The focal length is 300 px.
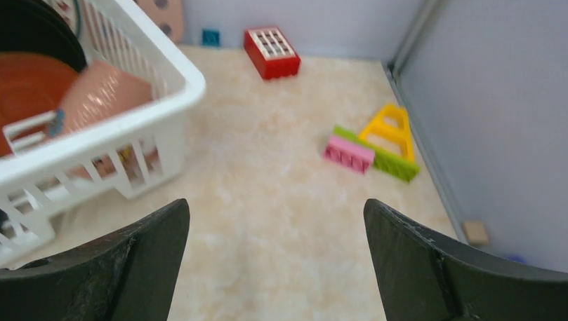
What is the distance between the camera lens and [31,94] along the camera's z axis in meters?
0.31

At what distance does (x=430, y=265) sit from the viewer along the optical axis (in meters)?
0.08

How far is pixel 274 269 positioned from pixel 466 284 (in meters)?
0.28

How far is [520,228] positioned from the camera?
0.38 m

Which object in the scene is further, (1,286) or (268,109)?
(268,109)

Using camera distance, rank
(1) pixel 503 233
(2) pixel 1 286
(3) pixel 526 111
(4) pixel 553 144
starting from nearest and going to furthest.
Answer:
(2) pixel 1 286, (4) pixel 553 144, (3) pixel 526 111, (1) pixel 503 233

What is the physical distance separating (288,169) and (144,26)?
0.23 m

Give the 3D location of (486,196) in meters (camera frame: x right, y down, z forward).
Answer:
(0.287, 0.051, 0.424)

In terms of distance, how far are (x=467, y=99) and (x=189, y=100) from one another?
418 millimetres

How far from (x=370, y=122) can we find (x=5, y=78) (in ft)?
1.43

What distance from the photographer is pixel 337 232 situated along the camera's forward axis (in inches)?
14.29

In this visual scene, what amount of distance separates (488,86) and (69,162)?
0.50 m

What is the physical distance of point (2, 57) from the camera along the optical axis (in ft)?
0.91

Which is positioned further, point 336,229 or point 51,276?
point 336,229

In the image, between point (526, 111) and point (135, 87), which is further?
point (526, 111)

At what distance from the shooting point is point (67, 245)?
30.3 centimetres

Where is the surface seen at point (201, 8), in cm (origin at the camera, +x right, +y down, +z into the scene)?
(-13.7, -25.4, 50.4)

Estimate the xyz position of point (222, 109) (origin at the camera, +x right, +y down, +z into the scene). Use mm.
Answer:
(-90, -75, 447)

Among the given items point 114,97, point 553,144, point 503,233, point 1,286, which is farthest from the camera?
point 503,233

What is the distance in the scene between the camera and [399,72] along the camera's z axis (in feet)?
2.04

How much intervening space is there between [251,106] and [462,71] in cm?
33.3

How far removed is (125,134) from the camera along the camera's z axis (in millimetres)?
226

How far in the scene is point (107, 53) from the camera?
1.317 feet
